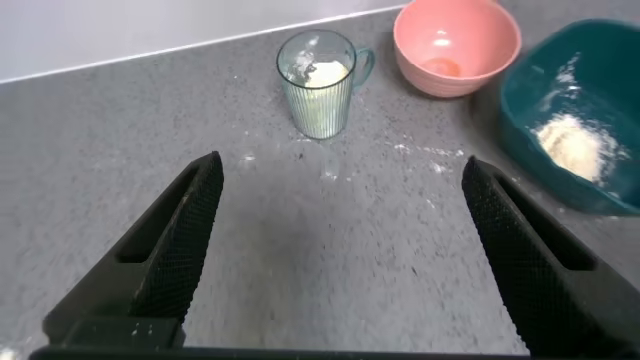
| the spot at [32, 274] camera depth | 37 cm. |
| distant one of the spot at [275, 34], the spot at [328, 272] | The spot at [275, 34]. |
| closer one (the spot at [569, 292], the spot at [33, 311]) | The spot at [569, 292]. |
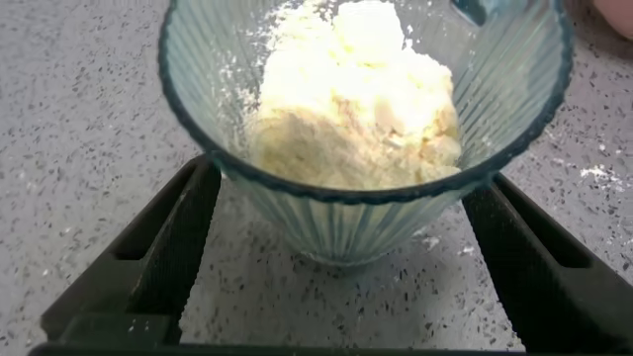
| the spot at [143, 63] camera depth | 22 cm. |
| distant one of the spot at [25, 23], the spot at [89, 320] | The spot at [25, 23]. |
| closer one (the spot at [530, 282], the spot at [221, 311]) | The spot at [530, 282]. |
